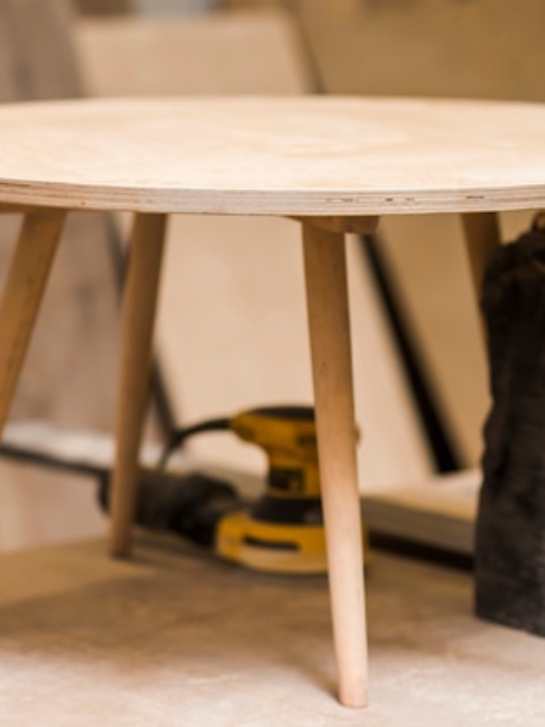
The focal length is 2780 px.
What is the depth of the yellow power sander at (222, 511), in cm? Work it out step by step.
Opposite edges: (137, 489), (321, 489)
Physical size ≈ 21.8 cm
Size in pixels = 321 − 137 = 184 px
Depth = focal length × physical size / size in pixels = 2780 × 21.8 / 184 = 329.4 cm
